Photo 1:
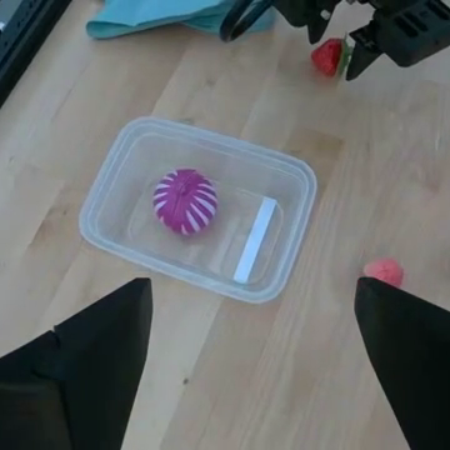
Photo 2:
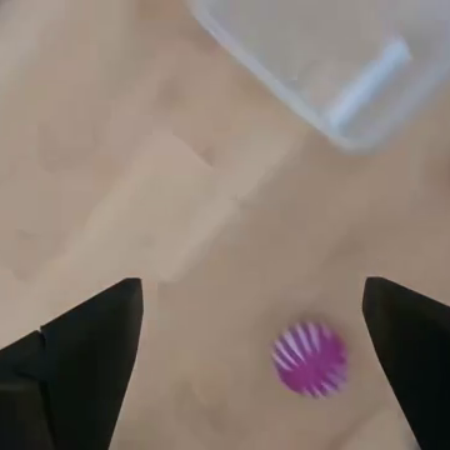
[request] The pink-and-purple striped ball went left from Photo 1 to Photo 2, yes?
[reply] no
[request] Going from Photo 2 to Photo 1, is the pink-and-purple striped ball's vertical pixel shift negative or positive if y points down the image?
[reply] negative
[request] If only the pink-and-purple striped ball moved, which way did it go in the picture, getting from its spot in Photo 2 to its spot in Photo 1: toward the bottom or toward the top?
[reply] toward the top
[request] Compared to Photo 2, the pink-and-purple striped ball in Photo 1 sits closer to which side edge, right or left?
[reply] left
